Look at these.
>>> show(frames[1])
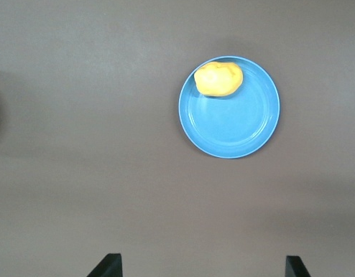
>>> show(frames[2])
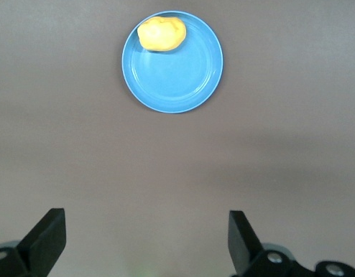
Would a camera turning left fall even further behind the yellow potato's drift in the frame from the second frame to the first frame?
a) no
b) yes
b
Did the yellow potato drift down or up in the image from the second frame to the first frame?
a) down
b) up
a
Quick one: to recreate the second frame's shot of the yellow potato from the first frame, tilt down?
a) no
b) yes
b
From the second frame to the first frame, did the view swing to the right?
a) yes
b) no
b
